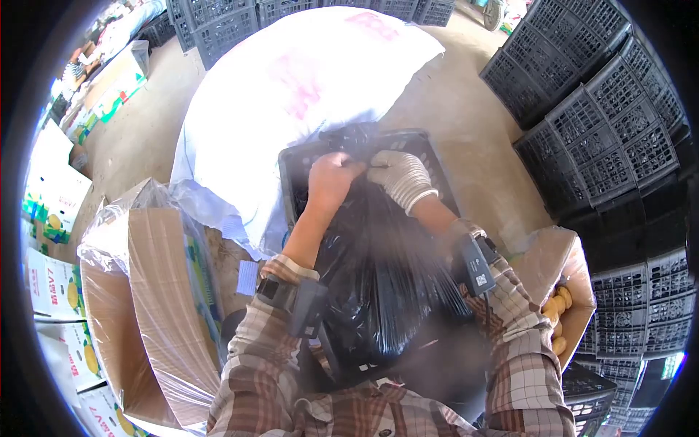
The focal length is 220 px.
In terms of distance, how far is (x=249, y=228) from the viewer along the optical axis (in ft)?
1.59

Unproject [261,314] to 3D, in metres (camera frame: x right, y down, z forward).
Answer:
(-0.118, 0.097, 0.231)

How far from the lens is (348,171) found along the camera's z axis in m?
0.32

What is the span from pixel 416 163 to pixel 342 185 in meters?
0.11

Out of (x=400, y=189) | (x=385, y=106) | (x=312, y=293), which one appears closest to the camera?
(x=312, y=293)

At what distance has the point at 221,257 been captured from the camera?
2.005 feet

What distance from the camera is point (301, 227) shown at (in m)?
0.28

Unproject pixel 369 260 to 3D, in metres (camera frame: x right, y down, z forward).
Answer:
(0.013, 0.047, 0.371)

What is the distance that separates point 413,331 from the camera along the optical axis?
361mm

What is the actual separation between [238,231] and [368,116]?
1.686 ft

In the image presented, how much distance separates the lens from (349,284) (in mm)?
373

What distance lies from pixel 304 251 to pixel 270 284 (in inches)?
2.55

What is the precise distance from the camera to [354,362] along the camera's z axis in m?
0.38

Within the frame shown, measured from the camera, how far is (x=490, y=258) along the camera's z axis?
25.0 cm

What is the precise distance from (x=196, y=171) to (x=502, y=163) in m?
1.29

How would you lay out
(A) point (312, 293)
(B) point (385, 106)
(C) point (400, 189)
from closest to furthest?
(A) point (312, 293) → (C) point (400, 189) → (B) point (385, 106)

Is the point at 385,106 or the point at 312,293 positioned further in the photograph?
the point at 385,106

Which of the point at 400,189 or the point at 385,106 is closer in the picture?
the point at 400,189

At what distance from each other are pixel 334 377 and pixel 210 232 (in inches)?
23.14

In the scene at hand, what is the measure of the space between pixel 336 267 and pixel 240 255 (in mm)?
406

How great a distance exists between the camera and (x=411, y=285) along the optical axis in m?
0.36

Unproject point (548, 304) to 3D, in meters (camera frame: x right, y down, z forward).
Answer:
(0.591, 0.232, 0.493)
